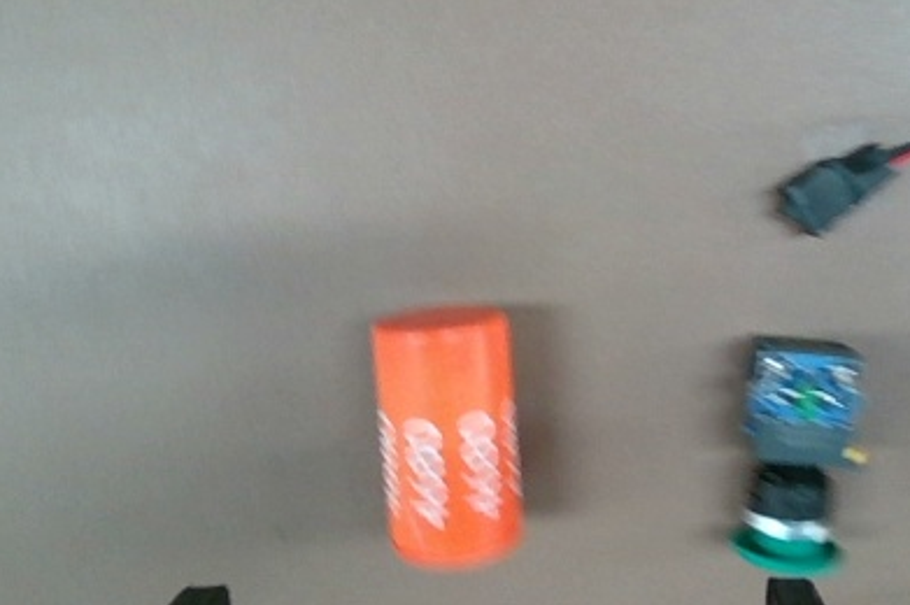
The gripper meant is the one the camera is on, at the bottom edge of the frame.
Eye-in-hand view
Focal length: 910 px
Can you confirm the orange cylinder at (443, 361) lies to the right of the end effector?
no
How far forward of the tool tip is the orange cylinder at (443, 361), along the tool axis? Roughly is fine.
0.13 m
